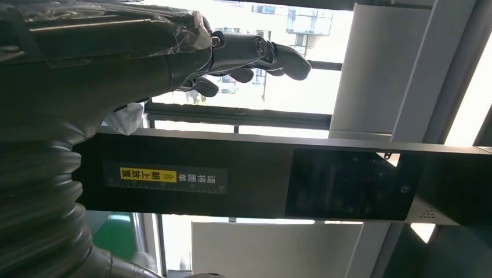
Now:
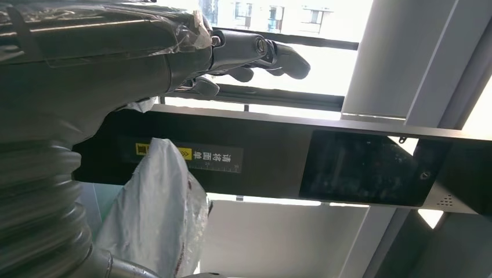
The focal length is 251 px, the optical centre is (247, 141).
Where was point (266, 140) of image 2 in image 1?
[250, 160]
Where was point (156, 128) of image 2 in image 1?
[141, 151]
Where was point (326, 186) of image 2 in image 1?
[311, 204]
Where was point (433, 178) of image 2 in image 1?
[413, 191]
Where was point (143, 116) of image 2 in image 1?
[128, 140]
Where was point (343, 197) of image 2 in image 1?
[329, 214]
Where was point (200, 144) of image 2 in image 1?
[185, 166]
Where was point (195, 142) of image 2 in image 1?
[180, 164]
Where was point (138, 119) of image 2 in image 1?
[123, 142]
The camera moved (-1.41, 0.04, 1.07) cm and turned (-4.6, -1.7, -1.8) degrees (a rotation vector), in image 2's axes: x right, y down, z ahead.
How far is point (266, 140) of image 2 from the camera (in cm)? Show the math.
Match in image 1: (250, 160)
Lens distortion: small
With the camera's turn undone = (250, 160) rotated by (4.6, 1.7, 1.8) degrees = (257, 140)
Shift in x = 257 - 266 = -9 px, too small to triangulate
Estimated depth ≈ 40.8 cm
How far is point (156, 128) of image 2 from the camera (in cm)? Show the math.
Match in image 1: (141, 151)
Lens distortion: small
With the camera's turn undone = (141, 151) rotated by (4.6, 1.7, 1.8) degrees = (150, 128)
Shift in x = 150 - 156 = -6 px, too small to triangulate
Estimated depth ≈ 39.9 cm
